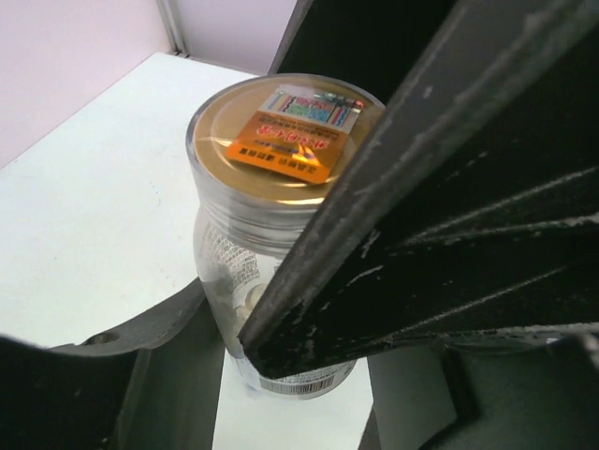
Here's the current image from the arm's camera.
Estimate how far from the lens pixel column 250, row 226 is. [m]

0.071 m

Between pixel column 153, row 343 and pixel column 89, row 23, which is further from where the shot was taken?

Pixel column 89, row 23

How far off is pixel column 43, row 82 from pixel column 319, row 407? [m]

0.692 m

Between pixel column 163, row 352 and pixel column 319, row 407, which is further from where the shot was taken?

Pixel column 319, row 407

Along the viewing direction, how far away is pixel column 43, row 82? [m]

0.632 m

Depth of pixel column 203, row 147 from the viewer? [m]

0.073 m

